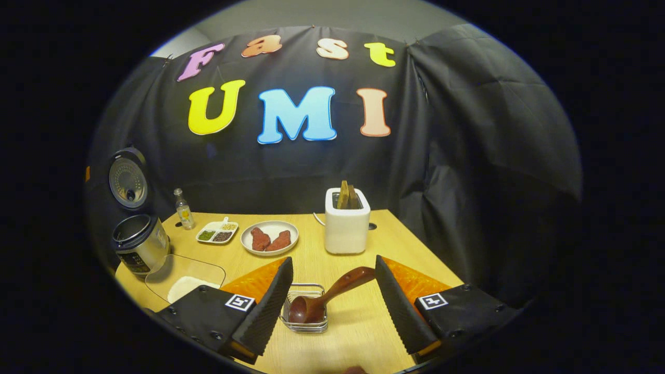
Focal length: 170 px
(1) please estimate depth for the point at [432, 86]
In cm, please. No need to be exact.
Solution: About 65 cm
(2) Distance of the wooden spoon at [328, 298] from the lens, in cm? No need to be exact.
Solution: About 16 cm
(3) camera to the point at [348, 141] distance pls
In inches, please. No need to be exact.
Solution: About 29 in
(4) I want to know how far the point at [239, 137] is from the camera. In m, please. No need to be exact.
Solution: About 0.65 m
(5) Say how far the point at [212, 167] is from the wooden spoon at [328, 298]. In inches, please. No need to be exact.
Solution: About 32 in
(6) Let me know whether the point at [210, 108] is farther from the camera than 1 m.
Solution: No
